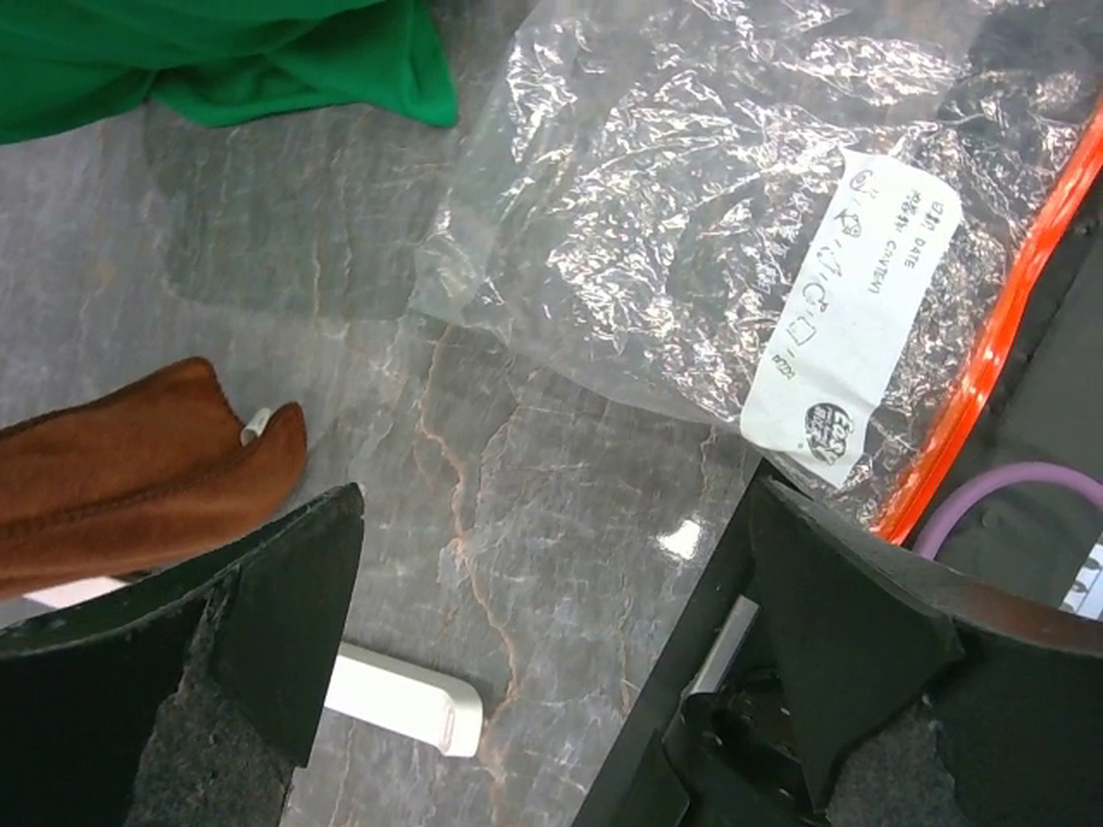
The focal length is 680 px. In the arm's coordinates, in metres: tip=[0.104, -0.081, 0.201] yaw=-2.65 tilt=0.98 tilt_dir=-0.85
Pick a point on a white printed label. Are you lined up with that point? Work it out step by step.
White printed label: pixel (833, 352)
Where the gripper would land if lowered straight down: (687, 478)
Gap right in the image ≈ 0.068 m
Gap up in the image ≈ 0.052 m
Image right, in the arm's axes = (cos(yaw), sin(yaw)) = (cos(-2.65), sin(-2.65)) = (-0.882, -0.472)
Image up, in the arm's axes = (-sin(yaw), cos(yaw)) = (0.472, -0.882)
Move = gap right * image right + gap up * image up = 0.068 * (-0.882, -0.472) + 0.052 * (0.472, -0.882) = (-0.035, -0.078) m
Goal = tip + move = (0.104, -0.081) + (-0.035, -0.078) = (0.069, -0.159) m
Distance to move = sqrt((-0.035)^2 + (-0.078)^2) = 0.085 m
Lined up (within 0.02 m)? 0.085 >= 0.02, so no
